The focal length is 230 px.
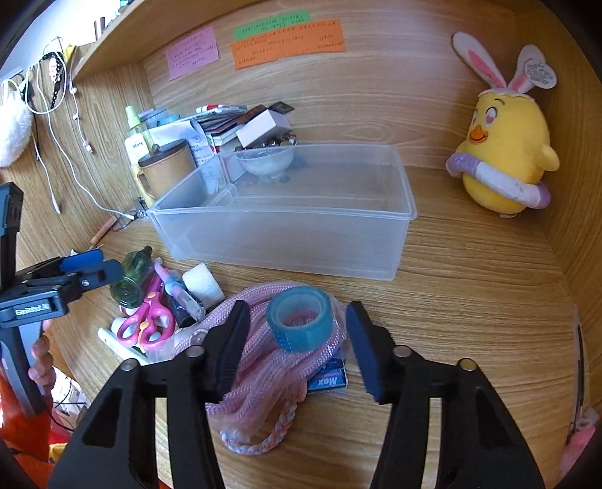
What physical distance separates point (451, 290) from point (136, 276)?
0.975ft

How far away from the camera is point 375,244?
17.1 cm

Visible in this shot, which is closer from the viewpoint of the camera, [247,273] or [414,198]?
[247,273]

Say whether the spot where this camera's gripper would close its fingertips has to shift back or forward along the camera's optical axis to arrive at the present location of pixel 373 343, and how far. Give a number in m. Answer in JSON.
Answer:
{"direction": "back", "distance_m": 0.048}

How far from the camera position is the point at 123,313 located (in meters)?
0.21

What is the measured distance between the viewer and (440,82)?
24.2 cm

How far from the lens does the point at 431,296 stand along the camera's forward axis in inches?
6.86

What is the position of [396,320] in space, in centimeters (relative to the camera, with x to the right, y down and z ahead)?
(7.9, 5.6, 16.6)

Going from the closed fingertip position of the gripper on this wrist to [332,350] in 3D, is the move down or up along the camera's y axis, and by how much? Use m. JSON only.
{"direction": "down", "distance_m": 0.024}

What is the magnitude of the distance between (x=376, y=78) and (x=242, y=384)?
419mm

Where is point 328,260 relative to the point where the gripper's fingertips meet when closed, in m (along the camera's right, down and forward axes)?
(0.026, -0.028, 0.069)

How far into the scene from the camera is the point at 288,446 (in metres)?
0.11

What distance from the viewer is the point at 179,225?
0.22 m

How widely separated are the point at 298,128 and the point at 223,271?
0.978 ft

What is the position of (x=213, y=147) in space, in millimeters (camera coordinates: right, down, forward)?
(-139, -172, 347)

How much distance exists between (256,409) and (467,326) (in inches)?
6.56

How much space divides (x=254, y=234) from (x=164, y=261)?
0.16 m

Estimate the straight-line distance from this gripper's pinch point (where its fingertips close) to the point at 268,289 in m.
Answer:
0.05

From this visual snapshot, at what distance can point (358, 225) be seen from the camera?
0.16m

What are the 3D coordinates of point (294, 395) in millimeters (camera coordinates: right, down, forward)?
(-1, 90, 124)

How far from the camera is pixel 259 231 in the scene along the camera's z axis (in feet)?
0.64

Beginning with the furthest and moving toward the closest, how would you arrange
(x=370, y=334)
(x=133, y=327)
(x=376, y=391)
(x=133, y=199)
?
(x=133, y=199) > (x=133, y=327) > (x=370, y=334) > (x=376, y=391)

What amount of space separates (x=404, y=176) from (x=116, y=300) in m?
0.31

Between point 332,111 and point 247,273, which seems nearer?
point 247,273

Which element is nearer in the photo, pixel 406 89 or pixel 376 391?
pixel 376 391

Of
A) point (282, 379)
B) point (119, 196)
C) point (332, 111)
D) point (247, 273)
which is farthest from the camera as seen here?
point (119, 196)

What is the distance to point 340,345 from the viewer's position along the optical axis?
0.458 feet
